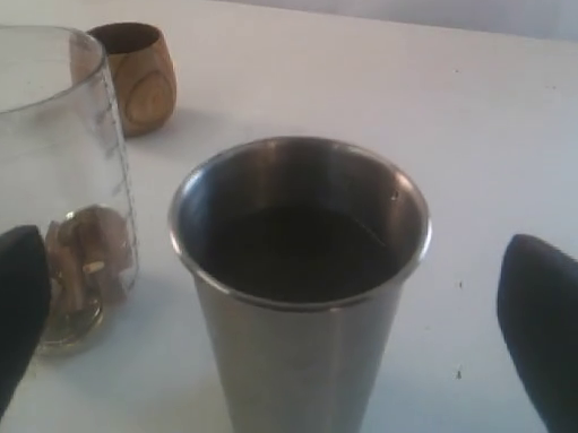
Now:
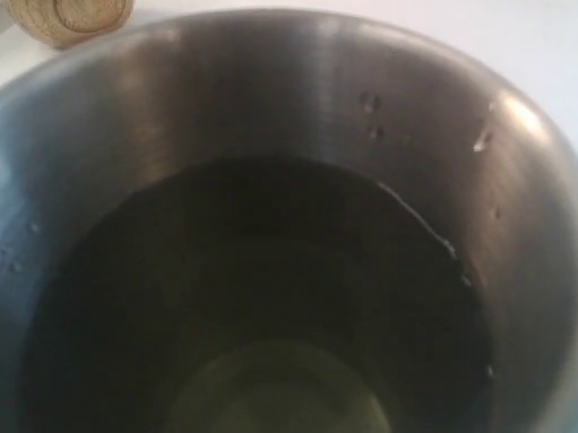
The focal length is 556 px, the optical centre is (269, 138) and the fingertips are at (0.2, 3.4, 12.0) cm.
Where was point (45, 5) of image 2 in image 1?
[120, 107]
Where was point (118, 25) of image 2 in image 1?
[164, 120]
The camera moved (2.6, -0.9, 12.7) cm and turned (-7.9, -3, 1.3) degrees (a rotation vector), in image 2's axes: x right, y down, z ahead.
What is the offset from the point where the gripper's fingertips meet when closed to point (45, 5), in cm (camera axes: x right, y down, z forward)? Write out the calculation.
In image 1: (120, 107)
Lens distortion: small
Corrected for the turn = (120, 107) rotated by (7.9, 3, -1.3) degrees = (147, 33)
Disparity in x = 147 - 45 = 102 px
Pixels from centre = 147 - 269 = -122 px
Depth = (focal length × move right - pixels from centre × move ahead) / disparity = (556 × 2.6 - (-122) × 12.7) / 102 = (1445.6 - (-1549.4)) / 102 = 2995 / 102 = 29.4 cm
Right of the camera = (x - centre x) × depth / focal length = (45 - 269) × 29.4 / 556 = -11.8 cm
Down from the camera = (y - centre y) × depth / focal length = (5 - 138) × 29.4 / 556 = -7.0 cm
Offset = (right, down, depth) - fingertips = (-11.8, -7.0, 29.4) - (0.2, 3.4, 12.0) = (-12.0, -10.4, 17.4) cm
Is that point where the fingertips would close? no
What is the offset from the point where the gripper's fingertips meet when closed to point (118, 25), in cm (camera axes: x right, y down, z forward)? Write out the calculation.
In image 1: (164, 120)
Lens distortion: small
Corrected for the turn = (164, 120) rotated by (7.9, 3, -1.3) degrees = (191, 45)
Disparity in x = 191 - 118 = 73 px
Pixels from centre = 191 - 269 = -78 px
Depth = (focal length × move right - pixels from centre × move ahead) / disparity = (556 × 2.6 - (-78) × 12.7) / 73 = (1445.6 - (-990.6)) / 73 = 2436.2 / 73 = 33.4 cm
Right of the camera = (x - centre x) × depth / focal length = (118 - 269) × 33.4 / 556 = -9.1 cm
Down from the camera = (y - centre y) × depth / focal length = (25 - 138) × 33.4 / 556 = -6.8 cm
Offset = (right, down, depth) - fingertips = (-9.1, -6.8, 33.4) - (0.2, 3.4, 12.0) = (-9.3, -10.2, 21.4) cm
Is that point where the fingertips would close? no
